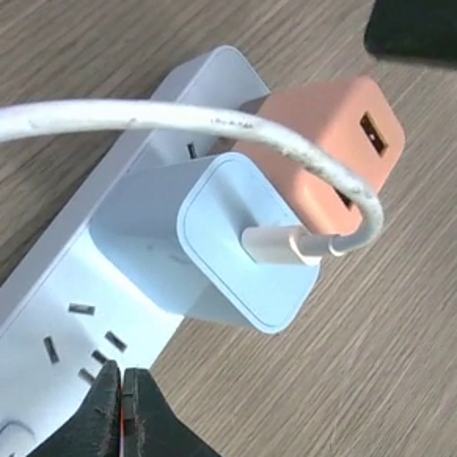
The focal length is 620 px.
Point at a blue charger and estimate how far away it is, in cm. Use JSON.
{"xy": [171, 223], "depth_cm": 13.2}
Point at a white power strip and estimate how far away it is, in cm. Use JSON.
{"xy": [66, 313], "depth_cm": 16.3}
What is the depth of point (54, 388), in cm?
16.4
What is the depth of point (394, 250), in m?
0.275
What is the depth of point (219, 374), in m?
0.229
